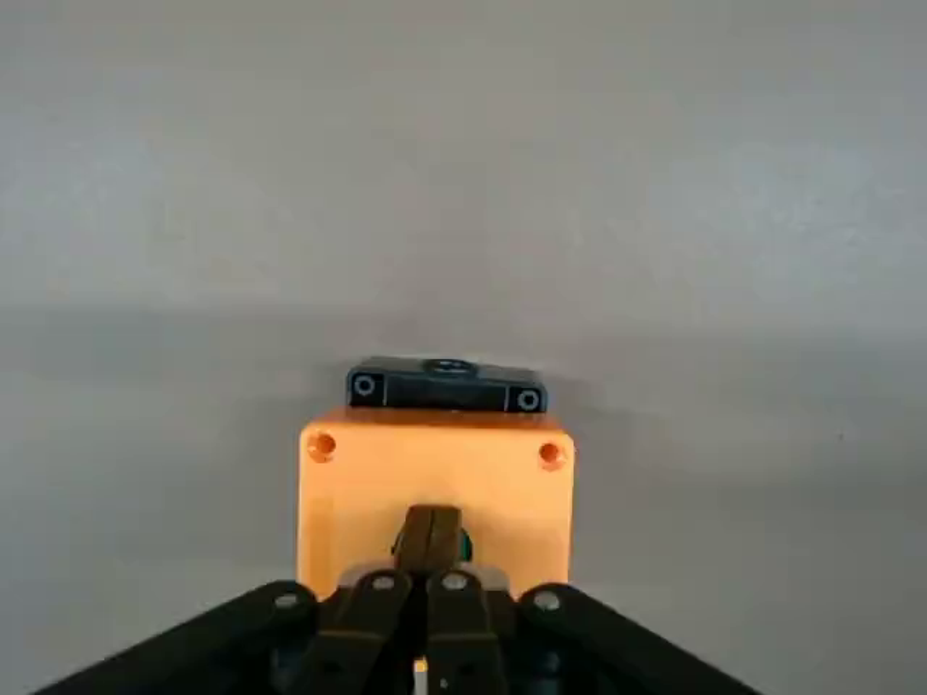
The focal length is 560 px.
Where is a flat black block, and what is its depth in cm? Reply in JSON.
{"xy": [445, 387], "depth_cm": 19.3}
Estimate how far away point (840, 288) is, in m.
0.218
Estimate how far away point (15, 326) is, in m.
0.224
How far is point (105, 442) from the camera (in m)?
0.229
